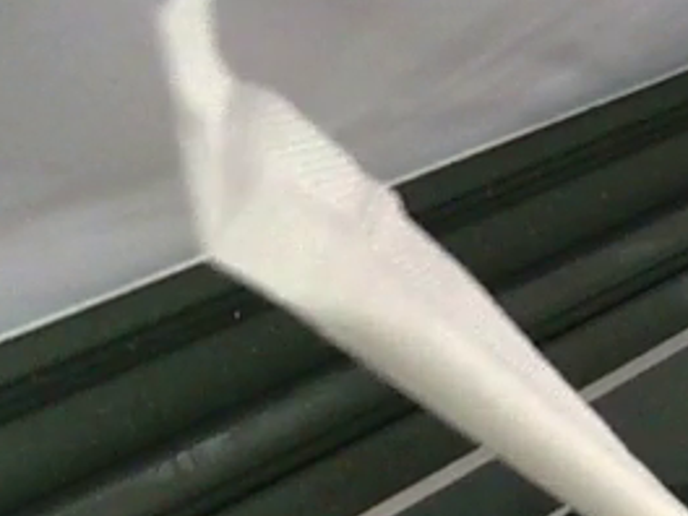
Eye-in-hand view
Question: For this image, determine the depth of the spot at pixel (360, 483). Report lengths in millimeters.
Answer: About 253 mm

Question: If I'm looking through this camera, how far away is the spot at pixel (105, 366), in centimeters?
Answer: About 26.1 cm

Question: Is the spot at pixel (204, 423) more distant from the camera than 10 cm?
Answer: Yes

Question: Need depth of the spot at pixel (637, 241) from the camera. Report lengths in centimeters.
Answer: About 30.1 cm

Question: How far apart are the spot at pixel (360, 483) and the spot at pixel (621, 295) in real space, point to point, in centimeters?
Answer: About 9.9 cm

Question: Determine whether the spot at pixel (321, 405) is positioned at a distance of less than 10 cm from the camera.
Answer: No

